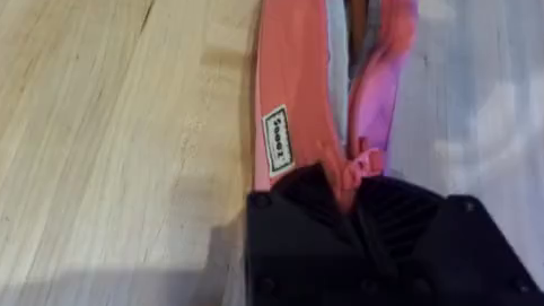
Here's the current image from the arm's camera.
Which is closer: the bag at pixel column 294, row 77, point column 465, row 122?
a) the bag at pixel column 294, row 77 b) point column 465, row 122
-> a
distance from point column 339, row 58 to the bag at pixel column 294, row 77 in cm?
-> 2.4 cm
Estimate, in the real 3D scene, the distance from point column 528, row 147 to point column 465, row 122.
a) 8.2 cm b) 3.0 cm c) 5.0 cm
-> c
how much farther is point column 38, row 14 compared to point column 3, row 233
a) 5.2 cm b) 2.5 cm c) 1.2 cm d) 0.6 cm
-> a
